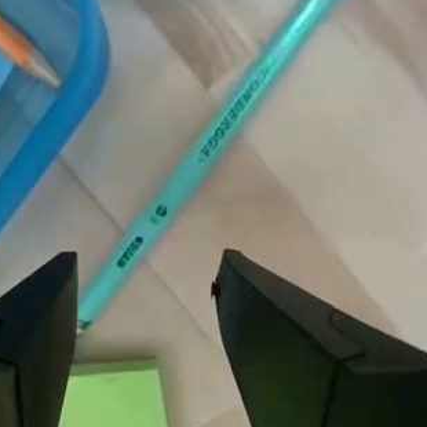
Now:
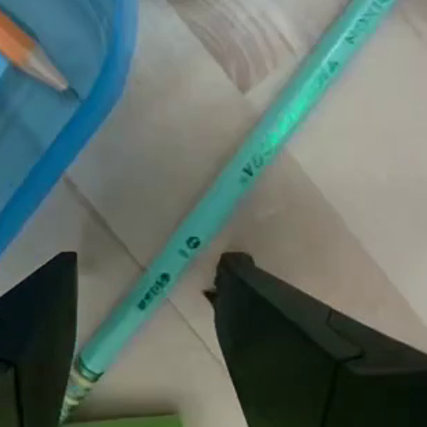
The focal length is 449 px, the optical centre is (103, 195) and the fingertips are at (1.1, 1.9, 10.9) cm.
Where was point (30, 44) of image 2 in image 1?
[30, 49]
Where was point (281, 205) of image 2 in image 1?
[234, 181]
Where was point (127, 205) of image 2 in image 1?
[109, 180]
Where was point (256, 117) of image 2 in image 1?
[215, 108]
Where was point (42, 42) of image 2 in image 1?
[39, 47]
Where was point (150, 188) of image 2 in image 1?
[128, 166]
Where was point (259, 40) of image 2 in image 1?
[219, 43]
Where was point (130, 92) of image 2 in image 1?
[113, 87]
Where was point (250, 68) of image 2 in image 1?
[211, 66]
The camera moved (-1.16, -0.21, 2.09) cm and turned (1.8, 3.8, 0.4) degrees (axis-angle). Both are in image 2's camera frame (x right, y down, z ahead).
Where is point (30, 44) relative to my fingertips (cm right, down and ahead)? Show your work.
Match in image 1: (30, 49)
Lens distortion: small
With the camera's turn undone = (30, 49) rotated by (-1.8, -3.8, -0.4) degrees = (-1, 63)
Parallax in x = -1 - 30 = -31 px
Pixels from centre = -1 - 103 = -104 px
Depth = (focal length * move right - pixels from centre * move ahead) / parallax = (449 * (-1.16) - (-104) * 2.09) / (-31) = (-520.84 - (-217.36)) / (-31) = -303.48 / (-31) = 9.8 cm
Right of the camera = (x - centre x) * depth / focal length = (30 - 103) * 9.8 / 449 = -1.6 cm
Down from the camera = (y - centre y) * depth / focal length = (44 - 195) * 9.8 / 449 = -3.3 cm
Offset = (right, down, depth) - fingertips = (-1.6, -3.3, 9.8) - (1.1, 1.9, 10.9) = (-2.7, -5.2, -1.1) cm
Would closing now pinch that exact spot? no
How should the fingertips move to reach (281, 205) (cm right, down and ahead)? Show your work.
Match in image 1: (234, 181)
Lens distortion: small
With the camera's turn undone = (234, 181) rotated by (-1.8, -3.8, -0.4) degrees = (202, 194)
Parallax in x = 202 - 281 = -79 px
Pixels from centre = 202 - 103 = 99 px
Depth = (focal length * move right - pixels from centre * move ahead) / parallax = (449 * (-1.16) - 99 * 2.09) / (-79) = (-520.84 - 206.91) / (-79) = -727.75 / (-79) = 9.2 cm
Right of the camera = (x - centre x) * depth / focal length = (281 - 103) * 9.2 / 449 = 3.6 cm
Down from the camera = (y - centre y) * depth / focal length = (205 - 195) * 9.2 / 449 = 0.2 cm
Offset = (right, down, depth) - fingertips = (3.6, 0.2, 9.2) - (1.1, 1.9, 10.9) = (2.5, -1.7, -1.7) cm
Would closing now pinch that exact spot? no
